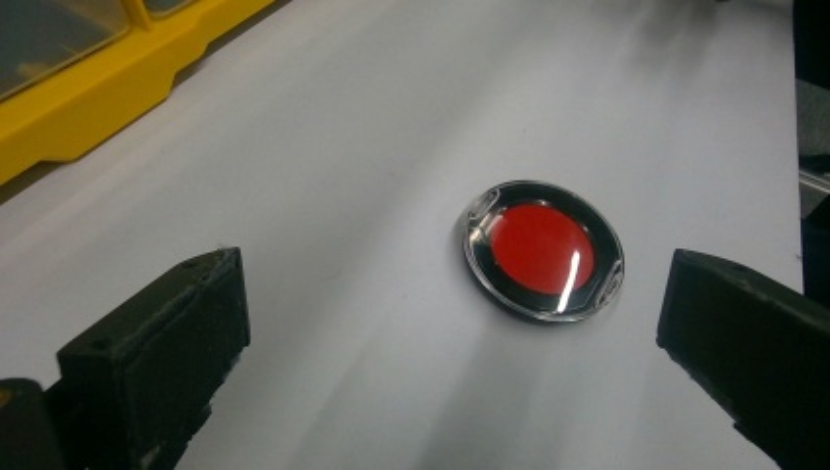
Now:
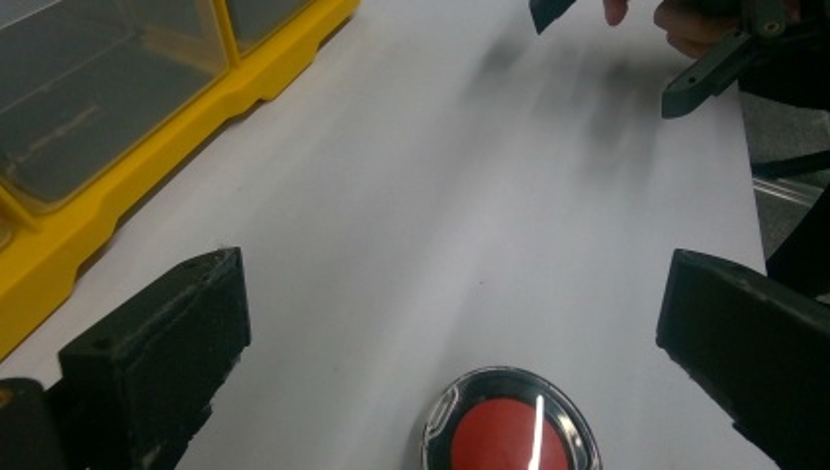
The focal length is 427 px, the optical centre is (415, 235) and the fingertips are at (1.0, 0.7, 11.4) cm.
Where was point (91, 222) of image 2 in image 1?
[189, 32]
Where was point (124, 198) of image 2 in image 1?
[216, 25]
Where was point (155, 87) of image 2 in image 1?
out of view
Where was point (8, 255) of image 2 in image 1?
[124, 43]
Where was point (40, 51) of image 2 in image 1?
out of view
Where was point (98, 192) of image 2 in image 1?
[198, 10]
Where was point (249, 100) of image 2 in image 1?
out of view
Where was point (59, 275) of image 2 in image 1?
[164, 70]
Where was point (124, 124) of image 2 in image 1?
out of view
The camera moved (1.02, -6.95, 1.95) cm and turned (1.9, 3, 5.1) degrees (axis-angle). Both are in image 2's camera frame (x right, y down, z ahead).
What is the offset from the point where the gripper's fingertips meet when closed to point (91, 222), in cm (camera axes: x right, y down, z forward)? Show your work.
Same point in image 1: (189, 32)
Lens distortion: small
With the camera's turn undone = (189, 32) rotated by (-1.9, -3, -5.1) degrees = (146, 65)
Parallax in y = 65 - 222 = -157 px
Pixels from centre = 65 - 235 = -170 px
Depth = (focal length * move down - pixels from centre * move ahead) / parallax = (427 * (-6.95) - (-170) * 1.95) / (-157) = (-2967.65 - (-331.5)) / (-157) = -2636.15 / (-157) = 16.8 cm
Right of the camera: about -12.9 cm
Down from the camera: about -0.5 cm
Offset = (right, down, depth) - fingertips = (-12.9, -0.5, 16.8) - (1.0, 0.7, 11.4) = (-13.9, -1.2, 5.4) cm
Between the fingers? no
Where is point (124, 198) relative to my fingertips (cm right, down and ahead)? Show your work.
Same point in image 1: (216, 25)
Lens distortion: small
With the camera's turn undone = (216, 25) rotated by (-1.9, -3, -5.1) degrees = (174, 56)
Parallax in y = 56 - 198 = -142 px
Pixels from centre = 56 - 235 = -179 px
Depth = (focal length * move down - pixels from centre * move ahead) / parallax = (427 * (-6.95) - (-179) * 1.95) / (-142) = (-2967.65 - (-349.05)) / (-142) = -2618.6 / (-142) = 18.4 cm
Right of the camera: about -12.7 cm
Down from the camera: about -1.6 cm
Offset = (right, down, depth) - fingertips = (-12.7, -1.6, 18.4) - (1.0, 0.7, 11.4) = (-13.7, -2.3, 7.0) cm
Between the fingers? no
